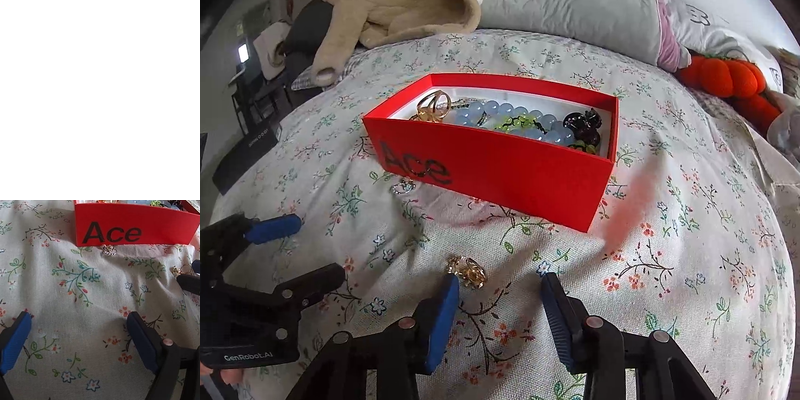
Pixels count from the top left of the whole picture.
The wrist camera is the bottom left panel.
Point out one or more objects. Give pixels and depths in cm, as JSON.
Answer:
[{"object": "red box", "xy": [131, 228], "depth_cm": 14.6}]

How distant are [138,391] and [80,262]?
0.130 m

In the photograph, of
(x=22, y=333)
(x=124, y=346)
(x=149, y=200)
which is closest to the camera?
(x=22, y=333)

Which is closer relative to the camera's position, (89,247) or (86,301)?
(86,301)

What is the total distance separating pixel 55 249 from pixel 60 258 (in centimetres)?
1.3

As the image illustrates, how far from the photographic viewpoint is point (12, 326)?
8.3cm

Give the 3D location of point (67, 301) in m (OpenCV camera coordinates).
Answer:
(-0.029, 0.001, 0.123)

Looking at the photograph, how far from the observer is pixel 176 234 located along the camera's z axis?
163 mm

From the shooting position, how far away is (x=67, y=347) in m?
0.103

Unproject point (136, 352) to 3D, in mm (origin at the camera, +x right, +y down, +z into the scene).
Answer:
(30, 43, 108)

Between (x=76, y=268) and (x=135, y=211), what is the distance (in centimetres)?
8.8

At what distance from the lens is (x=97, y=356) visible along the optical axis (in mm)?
102

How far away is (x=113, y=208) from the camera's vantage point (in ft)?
0.394

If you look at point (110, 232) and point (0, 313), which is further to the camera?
point (110, 232)

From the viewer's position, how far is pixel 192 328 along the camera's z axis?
105mm

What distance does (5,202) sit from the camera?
0.626ft

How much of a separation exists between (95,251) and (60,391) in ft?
0.468

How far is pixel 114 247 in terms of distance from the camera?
0.168 metres
